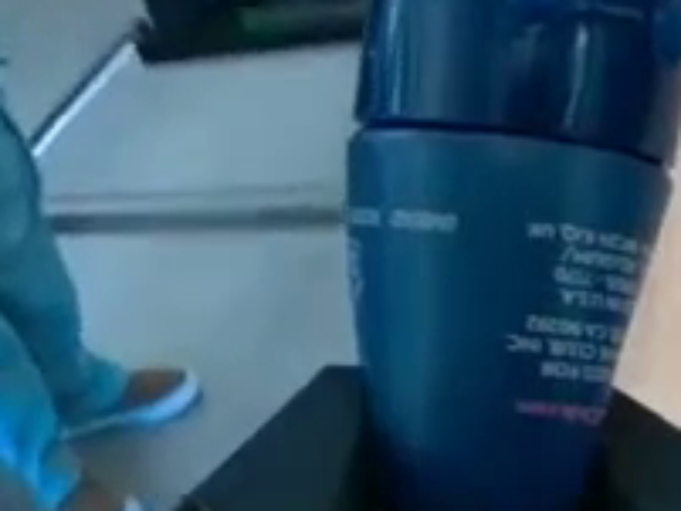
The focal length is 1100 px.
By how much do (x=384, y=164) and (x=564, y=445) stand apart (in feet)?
0.086

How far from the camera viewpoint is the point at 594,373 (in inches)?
3.42

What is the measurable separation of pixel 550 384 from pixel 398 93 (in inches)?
1.03

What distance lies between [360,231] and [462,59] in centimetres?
1.7

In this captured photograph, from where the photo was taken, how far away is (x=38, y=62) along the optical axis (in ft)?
10.117

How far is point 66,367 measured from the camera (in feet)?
5.077

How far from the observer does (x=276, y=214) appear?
6.914ft

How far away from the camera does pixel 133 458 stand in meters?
1.670

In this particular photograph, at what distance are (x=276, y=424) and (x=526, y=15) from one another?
38 millimetres

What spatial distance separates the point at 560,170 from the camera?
0.275 ft

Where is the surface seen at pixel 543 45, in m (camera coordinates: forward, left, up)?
(0.084, -0.016, 0.016)

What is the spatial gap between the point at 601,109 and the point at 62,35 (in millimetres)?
3278

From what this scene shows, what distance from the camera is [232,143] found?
238.7 cm

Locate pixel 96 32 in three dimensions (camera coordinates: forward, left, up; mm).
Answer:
(3141, 694, 639)

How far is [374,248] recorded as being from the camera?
0.296 feet

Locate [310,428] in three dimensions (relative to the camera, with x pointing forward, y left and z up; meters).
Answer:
(0.089, 0.002, -0.014)

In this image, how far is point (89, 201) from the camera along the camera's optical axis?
2375 millimetres

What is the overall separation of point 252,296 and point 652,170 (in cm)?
183.8
